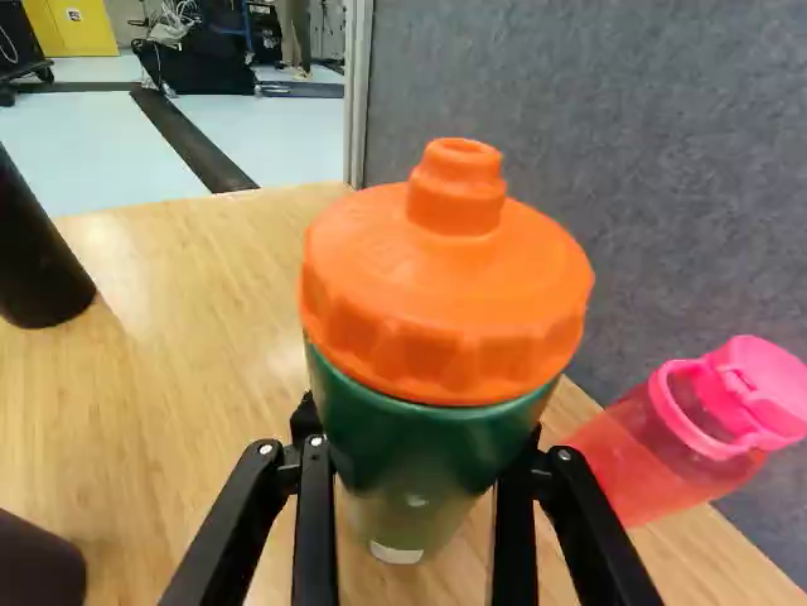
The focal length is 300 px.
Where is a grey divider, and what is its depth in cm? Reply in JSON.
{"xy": [646, 120], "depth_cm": 22.9}
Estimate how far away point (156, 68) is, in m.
2.726
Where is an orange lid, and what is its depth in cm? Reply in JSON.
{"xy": [396, 278], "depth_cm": 5.5}
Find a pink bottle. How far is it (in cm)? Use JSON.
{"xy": [690, 434], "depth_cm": 12.4}
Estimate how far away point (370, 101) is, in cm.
47.2
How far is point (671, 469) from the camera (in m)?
0.149
